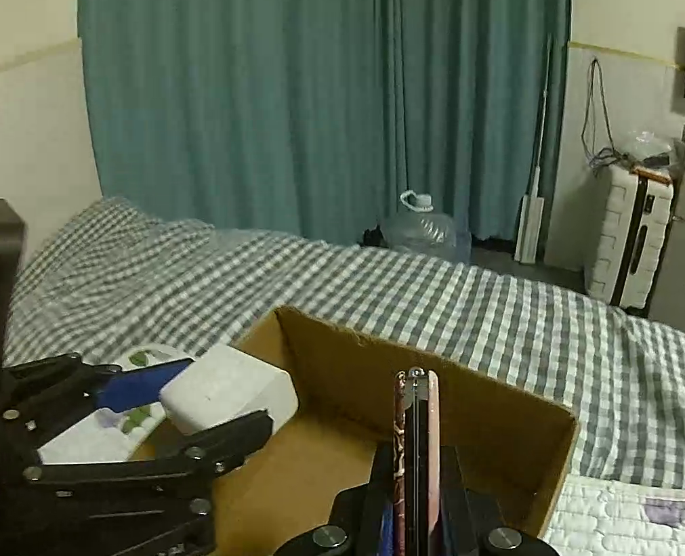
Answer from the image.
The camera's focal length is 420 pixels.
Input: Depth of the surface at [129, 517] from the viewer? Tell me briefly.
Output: Estimated at 0.3 feet.
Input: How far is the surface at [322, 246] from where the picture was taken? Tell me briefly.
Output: It's roughly 1.9 feet from the lens.
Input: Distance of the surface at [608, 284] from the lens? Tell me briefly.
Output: Close to 4.6 feet.
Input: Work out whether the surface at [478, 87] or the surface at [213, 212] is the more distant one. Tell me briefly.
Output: The surface at [478, 87] is farther.
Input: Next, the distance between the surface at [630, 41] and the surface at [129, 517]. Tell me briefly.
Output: It comes to 6.7 feet.
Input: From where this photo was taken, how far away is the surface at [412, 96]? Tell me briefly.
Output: Around 6.5 feet.
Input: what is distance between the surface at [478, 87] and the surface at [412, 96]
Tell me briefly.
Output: Somewhere around 1.1 feet.
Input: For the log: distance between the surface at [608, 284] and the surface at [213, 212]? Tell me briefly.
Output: It comes to 4.8 feet.
